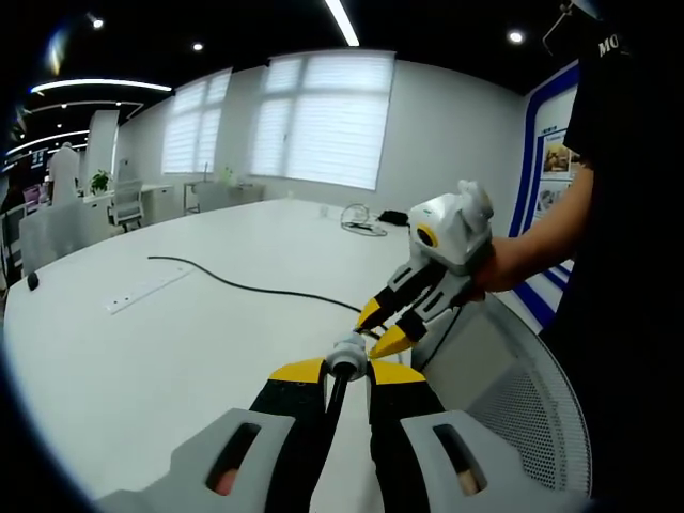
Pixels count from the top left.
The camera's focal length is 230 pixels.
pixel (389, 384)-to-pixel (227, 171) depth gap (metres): 2.8
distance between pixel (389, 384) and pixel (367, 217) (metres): 1.6
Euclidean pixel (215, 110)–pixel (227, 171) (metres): 1.2
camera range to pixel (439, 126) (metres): 1.9
